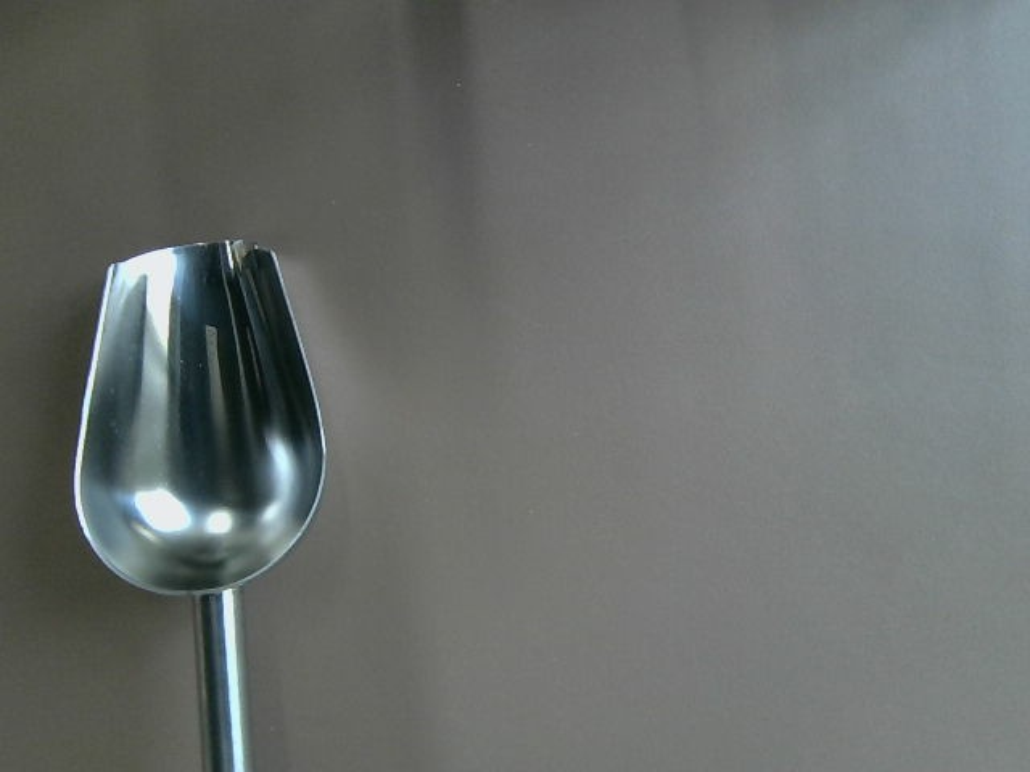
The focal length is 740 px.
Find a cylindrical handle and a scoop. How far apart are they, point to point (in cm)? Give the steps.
Cylindrical handle: at (216, 610), depth: about 31.1 cm
Scoop: at (201, 454), depth: about 30.0 cm
Offset in the image plane: about 6.6 cm
Depth offset = 31.1 - 30.0 = 1.1 cm
Distance = sqrt(offset in the image plane^2 + depth offset^2) = sqrt(6.6^2 + 1.1^2) = 6.7 cm
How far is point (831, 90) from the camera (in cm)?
33.3
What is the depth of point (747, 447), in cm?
33.2
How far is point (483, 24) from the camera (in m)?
0.329
